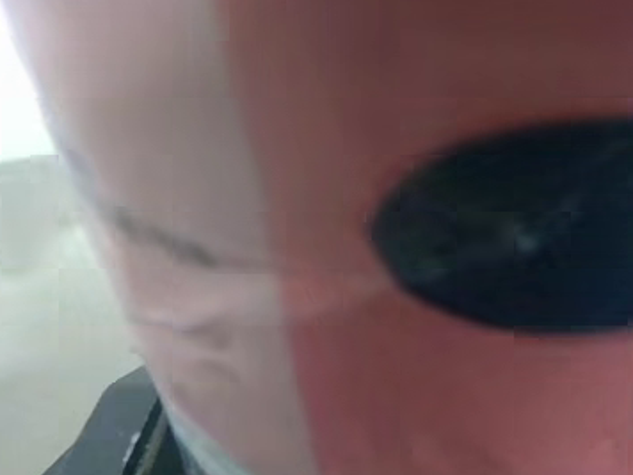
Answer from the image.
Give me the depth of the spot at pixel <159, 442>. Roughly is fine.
7 centimetres.
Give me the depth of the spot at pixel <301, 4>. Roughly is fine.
4 centimetres.
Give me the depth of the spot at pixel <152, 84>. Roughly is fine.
4 centimetres.
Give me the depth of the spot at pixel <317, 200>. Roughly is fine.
4 centimetres.
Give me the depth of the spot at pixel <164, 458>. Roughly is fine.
7 centimetres.
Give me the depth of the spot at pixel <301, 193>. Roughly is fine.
4 centimetres.
